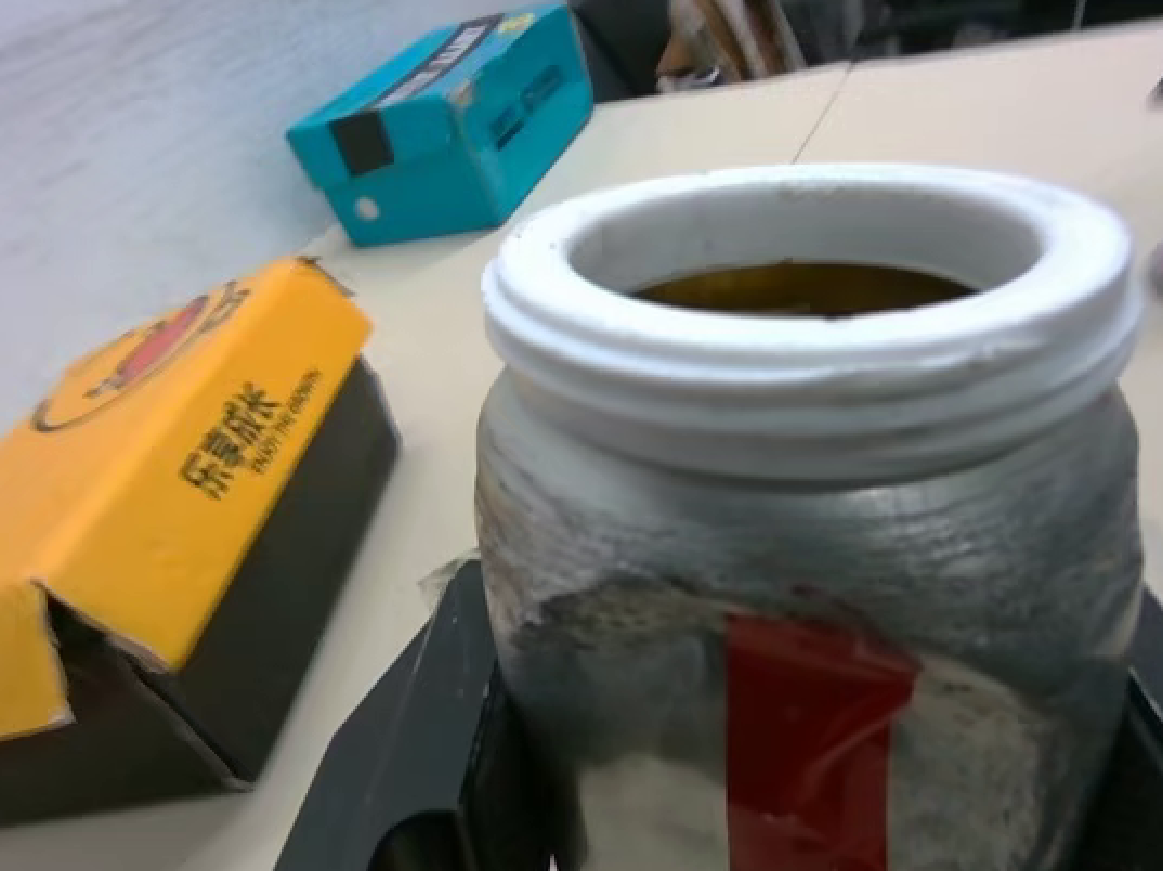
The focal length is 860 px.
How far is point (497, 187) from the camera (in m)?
0.638
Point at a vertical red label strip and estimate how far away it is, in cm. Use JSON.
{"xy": [817, 826], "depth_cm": 5.9}
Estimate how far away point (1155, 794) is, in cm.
6.0
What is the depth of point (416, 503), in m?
0.391
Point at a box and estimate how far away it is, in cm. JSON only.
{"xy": [438, 144], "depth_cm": 61.9}
